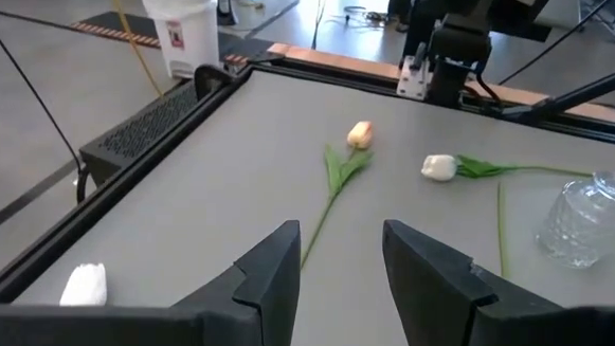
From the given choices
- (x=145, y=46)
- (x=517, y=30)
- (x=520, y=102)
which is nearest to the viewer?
(x=517, y=30)

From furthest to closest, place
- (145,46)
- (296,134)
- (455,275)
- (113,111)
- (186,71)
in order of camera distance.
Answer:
(145,46) > (186,71) > (113,111) > (296,134) > (455,275)

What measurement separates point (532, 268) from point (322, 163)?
0.903 ft

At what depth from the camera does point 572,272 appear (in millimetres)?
361

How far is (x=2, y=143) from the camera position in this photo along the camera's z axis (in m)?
1.79

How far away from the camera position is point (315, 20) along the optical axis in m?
3.42

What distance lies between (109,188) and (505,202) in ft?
1.60

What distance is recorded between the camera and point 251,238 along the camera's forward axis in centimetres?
37.1

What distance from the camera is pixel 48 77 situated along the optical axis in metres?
2.31

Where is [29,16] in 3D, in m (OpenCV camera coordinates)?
(-2.482, -1.396, 3.089)

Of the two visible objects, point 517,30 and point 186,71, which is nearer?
point 517,30

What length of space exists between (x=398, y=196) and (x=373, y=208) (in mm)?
43

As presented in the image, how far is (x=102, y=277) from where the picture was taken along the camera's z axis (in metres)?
0.30

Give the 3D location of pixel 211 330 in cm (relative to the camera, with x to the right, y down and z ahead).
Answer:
(-1.0, 1.7, 3.6)

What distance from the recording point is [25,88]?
2216mm

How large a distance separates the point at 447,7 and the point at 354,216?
0.23m

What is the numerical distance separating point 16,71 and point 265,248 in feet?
10.22

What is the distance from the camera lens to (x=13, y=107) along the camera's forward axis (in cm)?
204.6

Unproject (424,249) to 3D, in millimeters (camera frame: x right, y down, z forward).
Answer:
(28, 18, 81)

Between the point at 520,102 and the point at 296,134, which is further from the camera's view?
the point at 520,102

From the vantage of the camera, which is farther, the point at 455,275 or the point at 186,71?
the point at 186,71

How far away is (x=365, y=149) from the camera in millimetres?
501

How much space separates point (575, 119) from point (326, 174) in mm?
459
